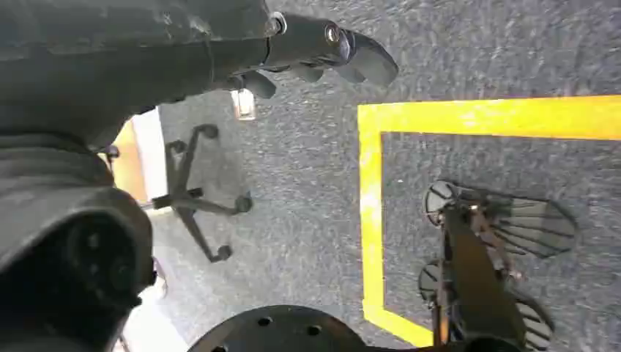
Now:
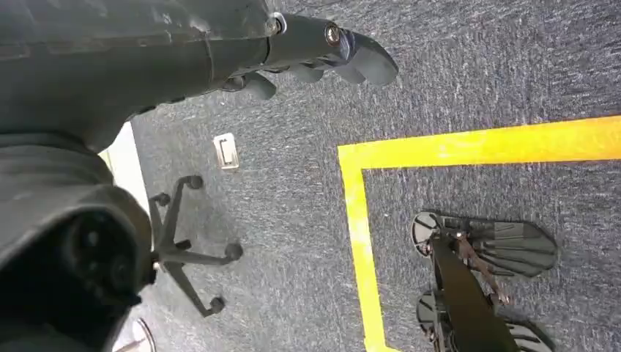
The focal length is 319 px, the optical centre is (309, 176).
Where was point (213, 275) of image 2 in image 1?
[223, 224]
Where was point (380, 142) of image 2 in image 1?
[403, 104]
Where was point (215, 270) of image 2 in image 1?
[225, 219]
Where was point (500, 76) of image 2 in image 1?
[549, 38]
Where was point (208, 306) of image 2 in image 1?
[215, 253]
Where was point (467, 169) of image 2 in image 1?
[493, 140]
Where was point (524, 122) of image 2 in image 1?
[567, 93]
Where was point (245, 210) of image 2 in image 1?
[258, 163]
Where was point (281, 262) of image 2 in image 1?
[289, 219]
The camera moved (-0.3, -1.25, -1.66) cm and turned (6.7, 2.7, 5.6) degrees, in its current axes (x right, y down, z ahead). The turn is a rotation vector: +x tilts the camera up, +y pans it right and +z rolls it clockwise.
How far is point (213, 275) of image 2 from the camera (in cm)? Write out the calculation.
Same point in image 1: (223, 224)
Lens distortion: small
Corrected for the turn = (223, 224) rotated by (-6.7, -2.7, -5.6) degrees = (211, 273)
Shift in x = 211 - 213 = -2 px, too small to triangulate
Estimated depth ≈ 131.0 cm
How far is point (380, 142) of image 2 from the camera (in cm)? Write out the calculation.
Same point in image 1: (403, 104)
Lens distortion: small
Corrected for the turn = (403, 104) rotated by (-6.7, -2.7, -5.6) degrees = (380, 135)
Shift in y = 135 - 142 = -7 px, too small to triangulate
Estimated depth ≈ 64.3 cm
